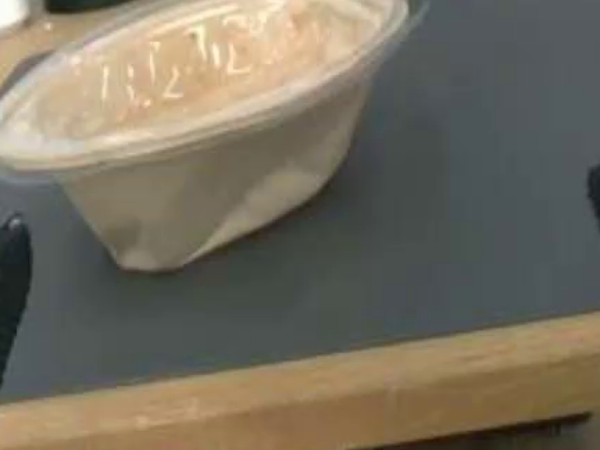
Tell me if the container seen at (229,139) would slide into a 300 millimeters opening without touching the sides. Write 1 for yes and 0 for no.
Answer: 1
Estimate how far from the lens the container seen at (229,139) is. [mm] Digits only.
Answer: 262
